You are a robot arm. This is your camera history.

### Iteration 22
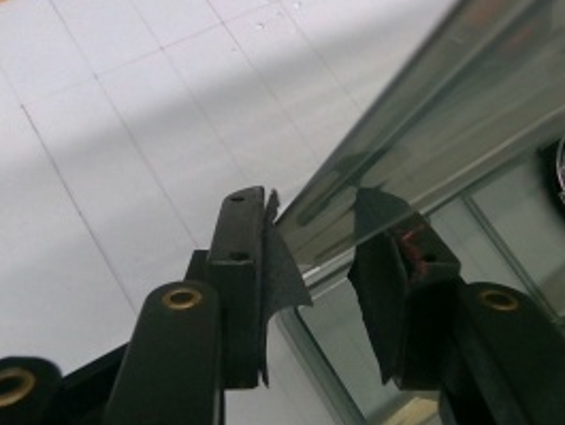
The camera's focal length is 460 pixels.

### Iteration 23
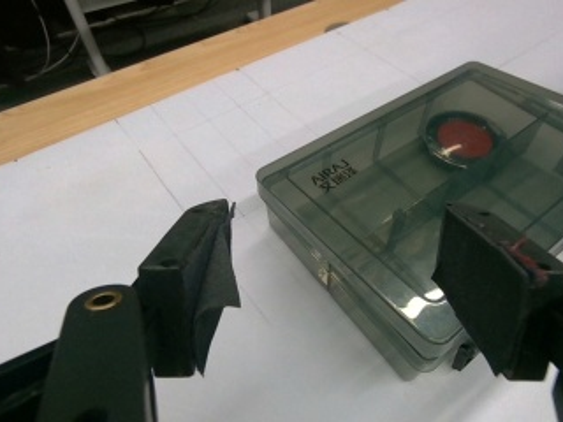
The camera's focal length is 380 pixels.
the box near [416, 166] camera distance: 0.275 meters
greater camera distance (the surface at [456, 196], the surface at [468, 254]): the surface at [456, 196]
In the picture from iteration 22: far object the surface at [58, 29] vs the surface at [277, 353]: the surface at [58, 29]
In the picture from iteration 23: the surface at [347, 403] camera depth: 0.186 meters
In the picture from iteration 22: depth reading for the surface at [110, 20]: 0.195 meters
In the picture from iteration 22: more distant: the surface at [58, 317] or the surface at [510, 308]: the surface at [58, 317]
